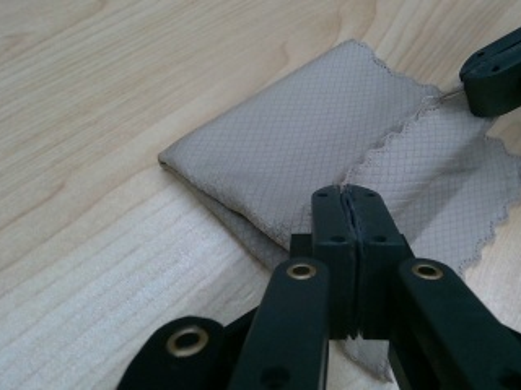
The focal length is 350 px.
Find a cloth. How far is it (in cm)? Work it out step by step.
Location: (347, 125)
Edges: (268, 86), (453, 267)
Size in pixels = sqrt((453 - 268)^2 + (267 - 86)^2) = 259 px
Physical size: about 11.8 cm
Depth = focal length * physical size / size in pixels = 350 * 11.8 / 259 = 15.9 cm
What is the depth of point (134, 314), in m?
0.12
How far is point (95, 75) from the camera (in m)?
0.17
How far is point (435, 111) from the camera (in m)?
0.14
